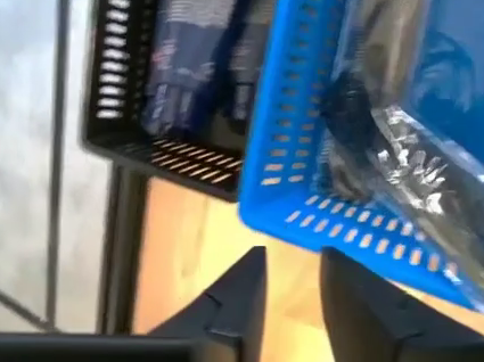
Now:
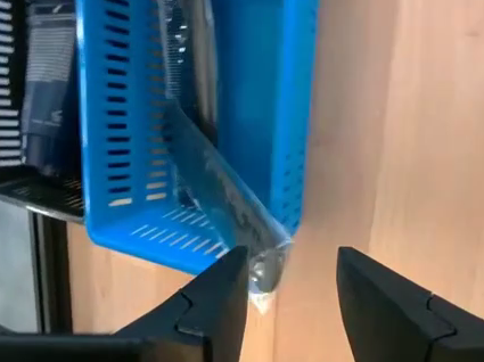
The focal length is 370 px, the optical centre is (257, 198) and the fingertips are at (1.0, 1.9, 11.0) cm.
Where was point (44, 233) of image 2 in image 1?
[126, 198]
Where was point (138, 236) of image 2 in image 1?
[297, 224]
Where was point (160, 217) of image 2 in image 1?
[305, 204]
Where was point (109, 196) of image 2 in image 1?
[265, 172]
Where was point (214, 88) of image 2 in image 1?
[414, 57]
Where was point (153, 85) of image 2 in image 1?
[324, 51]
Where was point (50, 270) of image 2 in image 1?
[128, 242]
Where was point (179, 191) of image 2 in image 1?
[323, 176]
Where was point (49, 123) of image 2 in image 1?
[196, 75]
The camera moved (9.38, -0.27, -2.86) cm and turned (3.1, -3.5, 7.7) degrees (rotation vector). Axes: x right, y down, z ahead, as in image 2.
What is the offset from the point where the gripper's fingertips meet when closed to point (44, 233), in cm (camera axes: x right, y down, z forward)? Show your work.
In image 1: (126, 198)
Lens distortion: small
Corrected for the turn = (126, 198) rotated by (-3.1, 3.5, -7.7) degrees = (153, 234)
Shift in x = 153 - 44 = 109 px
Pixels from centre = 153 - 257 = -104 px
Depth = (focal length * move right - pixels from centre * move ahead) / shift = (370 * 9.38 - (-104) * (-2.86)) / 109 = (3470.6 - 297.44) / 109 = 3173.16 / 109 = 29.1 cm
Right of the camera ≈ -16.9 cm
Down from the camera ≈ 2.8 cm
From the fingertips = (right, down, depth) - fingertips = (-16.9, 2.8, 29.1) - (1.0, 1.9, 11.0) = (-17.9, 0.9, 18.1) cm
Between the fingers? no
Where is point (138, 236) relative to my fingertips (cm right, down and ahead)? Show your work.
In image 1: (297, 224)
Lens distortion: small
Corrected for the turn = (297, 224) rotated by (-3.1, 3.5, -7.7) degrees = (325, 237)
Shift in x = 325 - 138 = 187 px
Pixels from centre = 325 - 257 = 68 px
Depth = (focal length * move right - pixels from centre * move ahead) / shift = (370 * 9.38 - 68 * (-2.86)) / 187 = (3470.6 - (-194.48)) / 187 = 3665.08 / 187 = 19.6 cm
Right of the camera = (x - centre x) * depth / focal length = (138 - 257) * 19.6 / 370 = -6.3 cm
Down from the camera = (y - centre y) * depth / focal length = (236 - 198) * 19.6 / 370 = 2.0 cm
From the fingertips = (right, down, depth) - fingertips = (-6.3, 2.0, 19.6) - (1.0, 1.9, 11.0) = (-7.3, 0.1, 8.6) cm
Between the fingers? no
